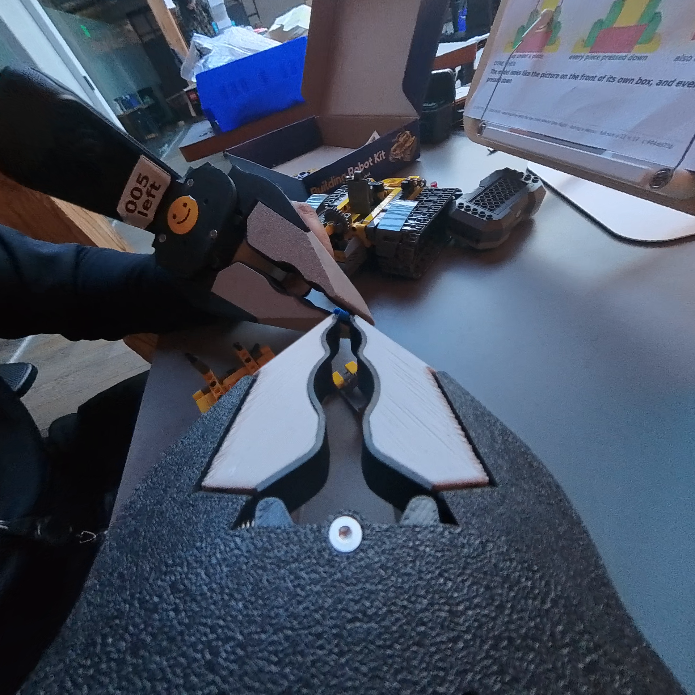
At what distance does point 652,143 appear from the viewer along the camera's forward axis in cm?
20.3

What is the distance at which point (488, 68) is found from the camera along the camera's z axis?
0.326m

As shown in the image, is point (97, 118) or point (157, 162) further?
point (157, 162)

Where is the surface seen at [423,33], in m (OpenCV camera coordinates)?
(0.103, -0.427, 0.397)

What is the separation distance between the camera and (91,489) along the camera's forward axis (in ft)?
1.059

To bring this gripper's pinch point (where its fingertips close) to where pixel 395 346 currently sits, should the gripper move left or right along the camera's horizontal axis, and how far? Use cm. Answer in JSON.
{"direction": "right", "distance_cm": 1.8}

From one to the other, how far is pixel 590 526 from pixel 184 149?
926 millimetres

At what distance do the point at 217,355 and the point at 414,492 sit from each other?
28.0 cm

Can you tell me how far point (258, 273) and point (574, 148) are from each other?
0.287 meters

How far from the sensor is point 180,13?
3276mm

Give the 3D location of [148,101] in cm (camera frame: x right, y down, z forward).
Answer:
(-337.4, -417.3, 494.7)

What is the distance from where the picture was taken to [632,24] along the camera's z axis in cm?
21.4

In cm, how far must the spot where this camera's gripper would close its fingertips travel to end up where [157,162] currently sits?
15.1

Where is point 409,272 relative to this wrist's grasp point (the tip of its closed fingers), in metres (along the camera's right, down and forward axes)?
(0.061, -0.059, 0.133)

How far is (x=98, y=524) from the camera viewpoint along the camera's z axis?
30.1 cm

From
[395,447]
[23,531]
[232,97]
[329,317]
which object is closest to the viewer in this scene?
[395,447]

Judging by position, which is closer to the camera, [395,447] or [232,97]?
[395,447]

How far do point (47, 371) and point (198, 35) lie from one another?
1.753 meters

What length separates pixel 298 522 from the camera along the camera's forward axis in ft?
0.594

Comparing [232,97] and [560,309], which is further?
[232,97]

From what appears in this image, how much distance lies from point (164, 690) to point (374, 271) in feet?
1.061

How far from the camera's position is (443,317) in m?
0.259

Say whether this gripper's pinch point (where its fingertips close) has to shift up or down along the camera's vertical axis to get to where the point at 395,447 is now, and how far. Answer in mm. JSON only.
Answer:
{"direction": "down", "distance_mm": 39}

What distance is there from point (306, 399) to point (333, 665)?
0.056 meters

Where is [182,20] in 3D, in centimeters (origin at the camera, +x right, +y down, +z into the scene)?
(-185.9, -368.3, 328.7)

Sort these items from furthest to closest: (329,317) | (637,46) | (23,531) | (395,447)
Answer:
(23,531) > (637,46) > (329,317) > (395,447)

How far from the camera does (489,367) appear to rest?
8.55 inches
